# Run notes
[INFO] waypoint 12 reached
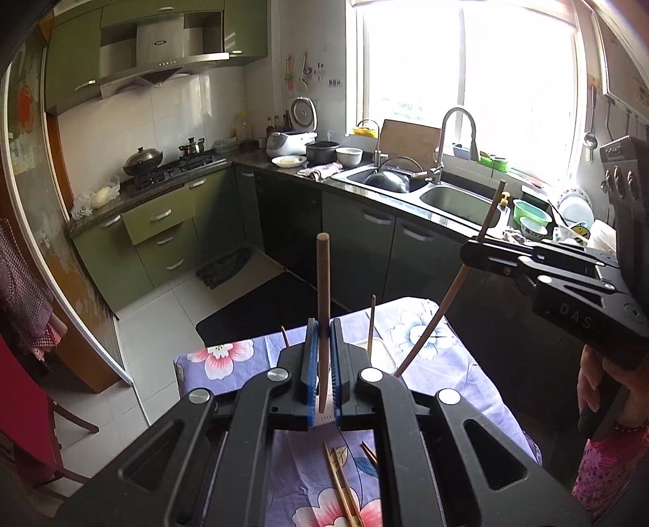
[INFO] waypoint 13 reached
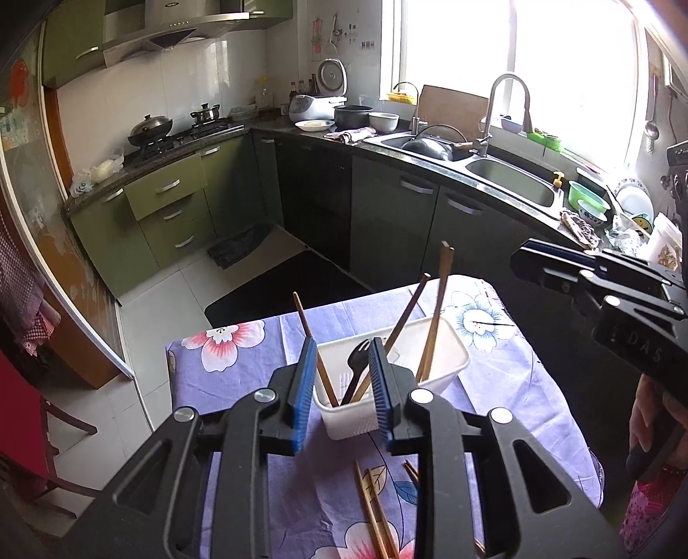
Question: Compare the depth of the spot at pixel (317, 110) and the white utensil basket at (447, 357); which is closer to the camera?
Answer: the white utensil basket at (447, 357)

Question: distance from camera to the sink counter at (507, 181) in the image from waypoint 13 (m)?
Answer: roughly 0.93 m

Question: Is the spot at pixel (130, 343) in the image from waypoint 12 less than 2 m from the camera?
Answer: yes

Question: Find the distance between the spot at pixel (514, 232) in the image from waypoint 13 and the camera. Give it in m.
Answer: roughly 0.67 m

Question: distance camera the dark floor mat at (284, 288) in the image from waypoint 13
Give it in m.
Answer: roughly 1.51 m

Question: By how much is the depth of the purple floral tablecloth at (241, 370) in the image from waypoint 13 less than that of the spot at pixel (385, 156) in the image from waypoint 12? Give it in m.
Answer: 0.94 m

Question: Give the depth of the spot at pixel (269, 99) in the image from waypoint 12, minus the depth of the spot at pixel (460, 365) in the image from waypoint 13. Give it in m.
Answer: 1.52 m

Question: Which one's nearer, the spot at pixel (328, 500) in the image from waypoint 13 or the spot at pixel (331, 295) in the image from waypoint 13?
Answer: the spot at pixel (328, 500) in the image from waypoint 13

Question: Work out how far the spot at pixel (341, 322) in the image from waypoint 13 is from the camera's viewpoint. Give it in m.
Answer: roughly 0.45 m

